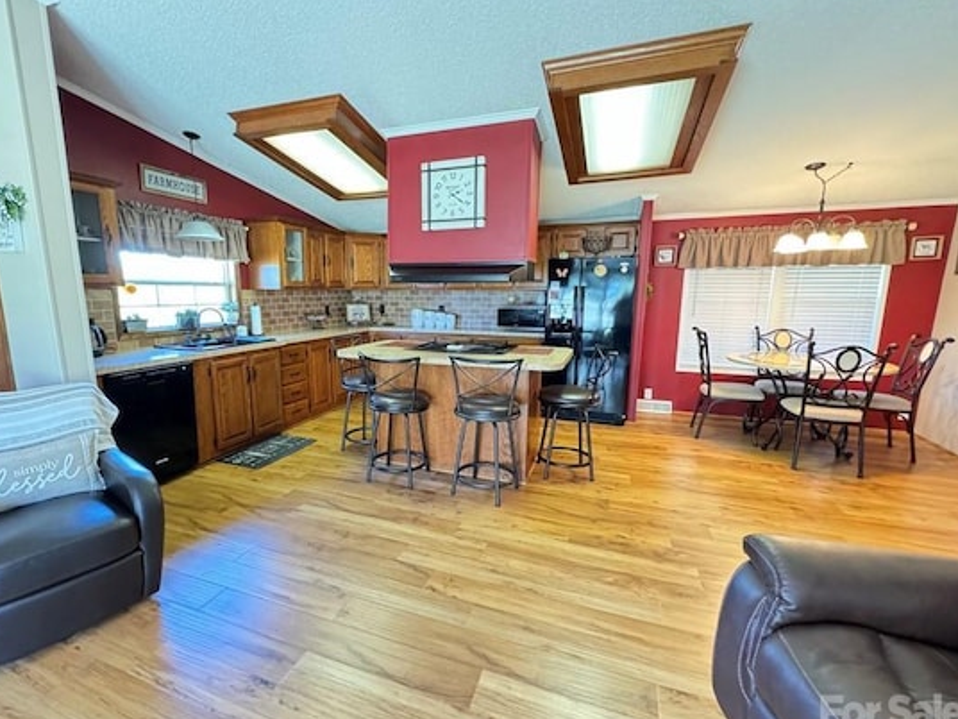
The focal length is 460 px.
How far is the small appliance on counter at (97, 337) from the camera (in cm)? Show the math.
Edge pixels: (92, 318), (97, 357)
Physical span ~ 28.1 cm
Span in the image = sqrt((97 - 92)**2 + (357 - 318)**2) = 39 px
Depth = focal length * physical span / span in the image = 460 * 28.1 / 39 = 331.4 cm
